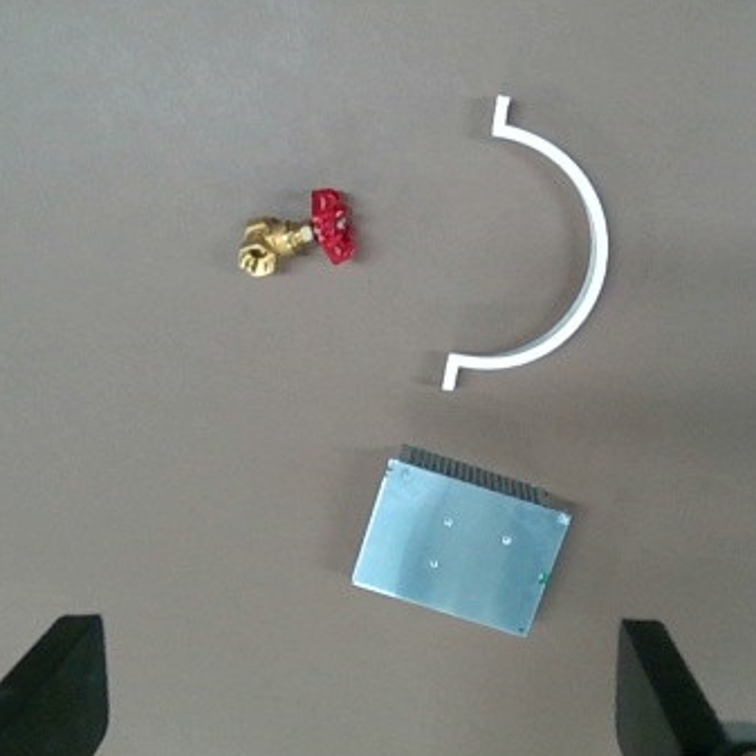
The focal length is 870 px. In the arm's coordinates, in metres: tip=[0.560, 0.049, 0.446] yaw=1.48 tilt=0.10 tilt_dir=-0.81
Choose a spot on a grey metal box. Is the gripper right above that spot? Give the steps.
Grey metal box: pixel (461, 541)
Spot straight below the gripper: (442, 324)
Offset right in the picture: about 0.011 m
Offset up in the picture: about -0.148 m
Picture right, in the arm's axes = (cos(yaw), sin(yaw)) = (cos(1.48), sin(1.48)) = (0.091, 0.996)
Picture up, in the arm's axes = (-sin(yaw), cos(yaw)) = (-0.996, 0.091)
Move = offset right * picture right + offset up * picture up = 0.011 * (0.091, 0.996) + (-0.148) * (-0.996, 0.091) = (0.148, -0.003) m
New position = tip + move = (0.560, 0.049) + (0.148, -0.003) = (0.708, 0.046) m
Length of the move = sqrt(0.148^2 + (-0.003)^2) = 0.148 m
Lined up (within 0.02 m)? 0.148 >= 0.02, so no
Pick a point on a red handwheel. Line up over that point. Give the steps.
Red handwheel: pixel (335, 227)
Spot straight below the gripper: (442, 324)
Offset right in the picture: about -0.066 m
Offset up in the picture: about 0.070 m
Picture right, in the arm's axes = (cos(yaw), sin(yaw)) = (cos(1.48), sin(1.48)) = (0.091, 0.996)
Picture up, in the arm's axes = (-sin(yaw), cos(yaw)) = (-0.996, 0.091)
Move = offset right * picture right + offset up * picture up = -0.066 * (0.091, 0.996) + 0.070 * (-0.996, 0.091) = (-0.076, -0.059) m
New position = tip + move = (0.560, 0.049) + (-0.076, -0.059) = (0.484, -0.010) m
Length of the move = sqrt((-0.076)^2 + (-0.059)^2) = 0.096 m
Lined up already (within 0.02 m)? 0.096 >= 0.02, so no
